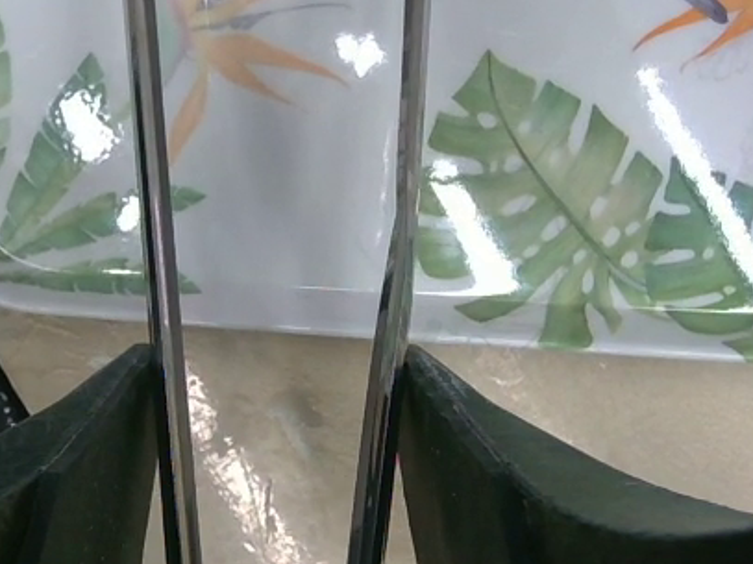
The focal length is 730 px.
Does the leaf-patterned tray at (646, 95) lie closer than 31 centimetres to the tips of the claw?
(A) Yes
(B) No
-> A
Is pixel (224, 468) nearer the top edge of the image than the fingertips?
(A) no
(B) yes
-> A
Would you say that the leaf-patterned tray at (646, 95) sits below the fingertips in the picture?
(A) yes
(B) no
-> B
